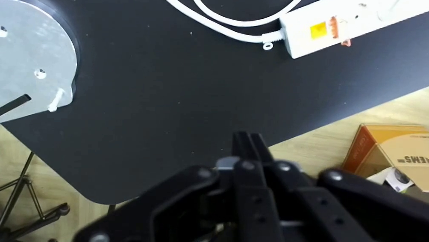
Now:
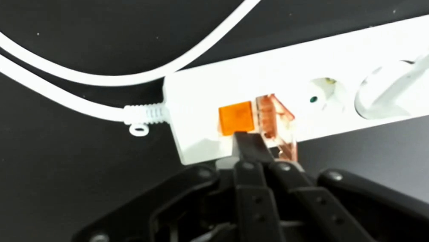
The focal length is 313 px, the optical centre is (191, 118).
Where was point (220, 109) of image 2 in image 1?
[310, 27]
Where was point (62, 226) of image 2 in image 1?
[220, 111]
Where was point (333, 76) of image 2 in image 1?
[364, 2]
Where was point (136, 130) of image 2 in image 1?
[266, 46]
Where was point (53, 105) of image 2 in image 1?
[224, 39]
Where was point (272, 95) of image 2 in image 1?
[335, 16]
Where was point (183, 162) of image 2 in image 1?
[292, 57]
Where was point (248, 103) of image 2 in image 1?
[324, 22]
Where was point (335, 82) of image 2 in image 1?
[365, 5]
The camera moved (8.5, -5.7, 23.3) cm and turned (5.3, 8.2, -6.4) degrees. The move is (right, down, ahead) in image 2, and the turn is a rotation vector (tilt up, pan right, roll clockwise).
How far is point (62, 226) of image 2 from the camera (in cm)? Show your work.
Same point in image 1: (220, 111)
Lens distortion: small
With the camera's turn undone = (220, 111) rotated by (-5.3, -8.2, 6.4) degrees = (174, 141)
Parallax in x = 174 - 62 = 112 px
Pixels from centre = 174 - 191 = -17 px
Depth = (focal length · move right - pixels from centre · move ahead) / parallax = (313 · 8.5 - (-17) · 23.3) / 112 = (2660.5 - (-396.1)) / 112 = 3056.6 / 112 = 27.3 cm
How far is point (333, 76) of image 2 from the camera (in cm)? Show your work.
Same point in image 1: (364, 2)
Lens distortion: small
With the camera's turn undone = (364, 2) rotated by (-5.3, -8.2, 6.4) degrees = (315, 56)
Parallax in y = 56 - 76 = -20 px
Pixels from centre = 56 - 118 = -62 px
Depth = (focal length · move down - pixels from centre · move ahead) / parallax = (313 · (-5.7) - (-62) · 23.3) / (-20) = (-1784.1 - (-1444.6)) / (-20) = -339.5 / (-20) = 17.0 cm
